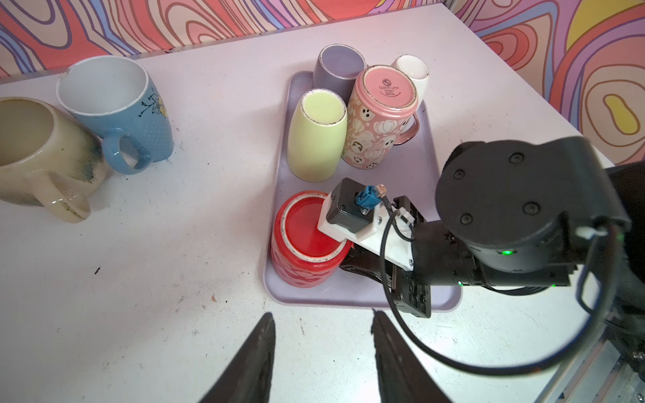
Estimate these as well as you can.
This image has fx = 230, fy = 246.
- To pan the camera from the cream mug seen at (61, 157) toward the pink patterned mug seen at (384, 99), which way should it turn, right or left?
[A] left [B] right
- B
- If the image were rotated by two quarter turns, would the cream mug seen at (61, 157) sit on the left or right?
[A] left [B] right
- B
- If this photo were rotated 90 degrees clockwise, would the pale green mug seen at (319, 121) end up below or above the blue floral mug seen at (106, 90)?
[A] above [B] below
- B
